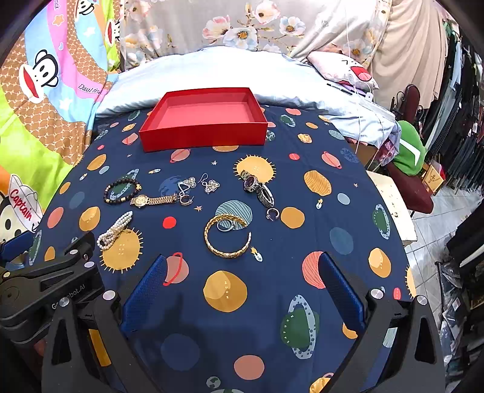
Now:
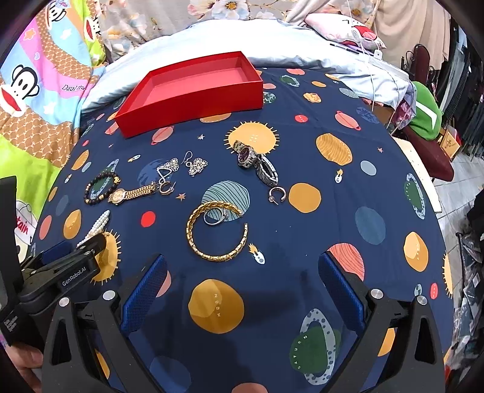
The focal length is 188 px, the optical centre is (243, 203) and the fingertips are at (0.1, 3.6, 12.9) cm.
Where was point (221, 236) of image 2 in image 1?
[230, 239]
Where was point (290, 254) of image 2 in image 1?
[280, 256]
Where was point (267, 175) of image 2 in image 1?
[266, 199]
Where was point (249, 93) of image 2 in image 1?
[254, 132]
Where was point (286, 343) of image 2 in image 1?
[277, 321]
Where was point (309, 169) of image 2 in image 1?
[297, 197]
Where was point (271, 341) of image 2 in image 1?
[266, 319]
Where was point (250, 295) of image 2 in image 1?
[252, 284]
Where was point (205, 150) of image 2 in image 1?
[218, 174]
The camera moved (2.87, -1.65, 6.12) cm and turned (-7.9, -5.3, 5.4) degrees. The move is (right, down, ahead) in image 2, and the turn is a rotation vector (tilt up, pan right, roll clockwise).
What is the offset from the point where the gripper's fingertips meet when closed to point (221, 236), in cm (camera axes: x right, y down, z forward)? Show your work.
In image 1: (230, 239)
Lens distortion: small
Corrected for the turn = (230, 239) rotated by (7.9, 5.3, -5.4) degrees = (250, 213)
Parallax in x = 250 - 221 = 29 px
Pixels from centre = 250 - 243 = 7 px
Depth = (focal length * move right - pixels from centre * move ahead) / parallax = (188 * 2.87 - 7 * 6.12) / 29 = (539.56 - 42.84) / 29 = 496.72 / 29 = 17.1 cm
Right of the camera = (x - centre x) * depth / focal length = (221 - 243) * 17.1 / 188 = -2.0 cm
Down from the camera = (y - centre y) * depth / focal length = (236 - 203) * 17.1 / 188 = 3.0 cm
From the fingertips = (right, down, depth) - fingertips = (-2.0, 3.0, 17.1) - (0.1, 3.6, 12.9) = (-2.1, -0.6, 4.2) cm
Between the fingers? no
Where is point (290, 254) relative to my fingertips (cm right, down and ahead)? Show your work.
In image 1: (280, 256)
Lens distortion: small
Corrected for the turn = (280, 256) rotated by (7.9, 5.3, -5.4) degrees = (301, 225)
Parallax in y = 225 - 254 = -29 px
Pixels from centre = 225 - 203 = 22 px
Depth = (focal length * move down - pixels from centre * move ahead) / parallax = (188 * (-1.65) - 22 * 6.12) / (-29) = (-310.2 - 134.64) / (-29) = -444.84 / (-29) = 15.3 cm
Right of the camera: about 4.1 cm
Down from the camera: about 4.3 cm
From the fingertips = (right, down, depth) - fingertips = (4.1, 4.3, 15.3) - (0.1, 3.6, 12.9) = (4.0, 0.7, 2.4) cm
Between the fingers? no
